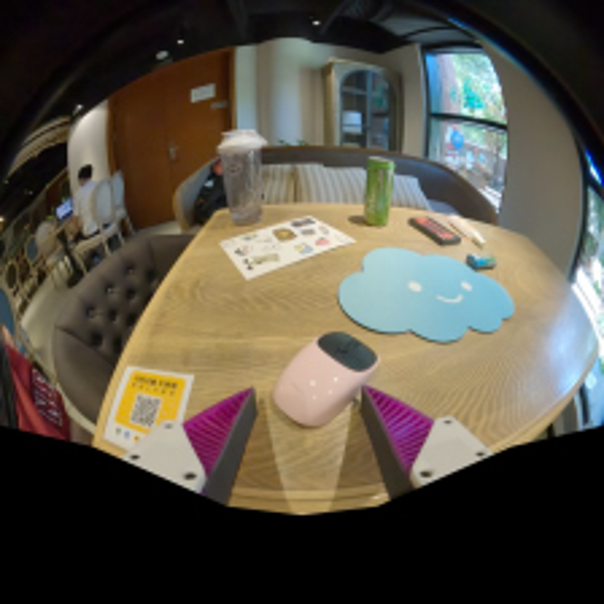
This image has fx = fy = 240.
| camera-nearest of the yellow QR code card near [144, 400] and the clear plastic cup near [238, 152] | the yellow QR code card |
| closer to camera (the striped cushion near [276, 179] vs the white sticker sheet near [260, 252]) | the white sticker sheet |
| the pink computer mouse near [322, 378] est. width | 59 millimeters |
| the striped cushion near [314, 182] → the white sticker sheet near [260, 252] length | 948 millimeters |
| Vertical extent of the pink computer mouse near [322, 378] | 34 millimeters |
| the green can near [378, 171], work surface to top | 139 millimeters |
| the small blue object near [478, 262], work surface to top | 18 millimeters |
